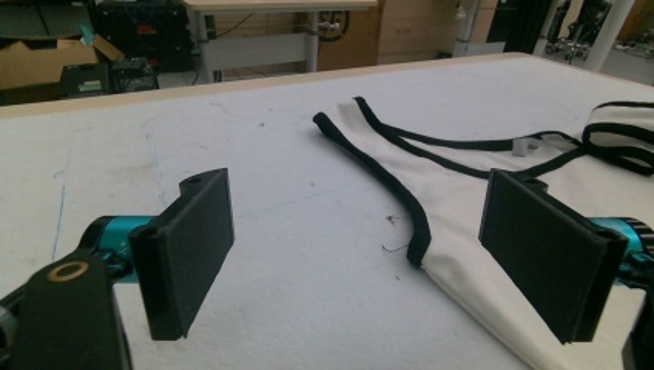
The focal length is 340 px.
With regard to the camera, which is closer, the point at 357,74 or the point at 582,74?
the point at 357,74

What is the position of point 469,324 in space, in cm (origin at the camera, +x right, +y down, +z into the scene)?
(6.2, 6.1, 14.6)

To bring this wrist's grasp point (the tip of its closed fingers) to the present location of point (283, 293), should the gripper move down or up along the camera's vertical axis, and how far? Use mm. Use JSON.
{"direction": "down", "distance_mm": 43}

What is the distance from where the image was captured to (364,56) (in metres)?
2.181

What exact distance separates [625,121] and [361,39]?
2.055m

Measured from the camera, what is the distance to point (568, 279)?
0.229 feet

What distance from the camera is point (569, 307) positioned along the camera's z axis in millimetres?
70

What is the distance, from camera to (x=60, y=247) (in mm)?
171

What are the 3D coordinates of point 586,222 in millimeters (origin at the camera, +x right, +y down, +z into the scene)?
(55, 8, 70)

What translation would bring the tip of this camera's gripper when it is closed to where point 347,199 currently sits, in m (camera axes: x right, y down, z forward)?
(0.004, 0.002, 0.101)

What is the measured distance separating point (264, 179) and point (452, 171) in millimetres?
138

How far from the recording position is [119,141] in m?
0.263

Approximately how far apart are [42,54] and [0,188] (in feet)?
5.815

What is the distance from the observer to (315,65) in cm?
186.6

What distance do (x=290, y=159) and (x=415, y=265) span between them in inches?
4.89

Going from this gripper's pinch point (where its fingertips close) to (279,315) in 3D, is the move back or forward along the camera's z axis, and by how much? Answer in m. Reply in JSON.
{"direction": "forward", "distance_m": 0.032}

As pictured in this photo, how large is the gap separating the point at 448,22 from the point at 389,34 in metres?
0.473

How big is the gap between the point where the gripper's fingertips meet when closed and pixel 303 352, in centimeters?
6.5

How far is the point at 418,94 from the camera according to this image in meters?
0.386

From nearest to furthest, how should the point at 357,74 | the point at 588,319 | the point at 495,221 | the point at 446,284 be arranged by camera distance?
the point at 588,319, the point at 495,221, the point at 446,284, the point at 357,74

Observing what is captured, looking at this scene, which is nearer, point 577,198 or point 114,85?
point 577,198

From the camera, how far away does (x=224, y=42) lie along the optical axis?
5.523 feet

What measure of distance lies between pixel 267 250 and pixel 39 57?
75.10 inches

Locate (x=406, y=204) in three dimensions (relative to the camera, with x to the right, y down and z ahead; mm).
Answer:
(50, 12, 211)

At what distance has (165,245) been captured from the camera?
63 millimetres

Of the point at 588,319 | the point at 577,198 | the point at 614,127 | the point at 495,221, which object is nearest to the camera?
the point at 588,319

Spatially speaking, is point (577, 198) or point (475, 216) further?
point (577, 198)
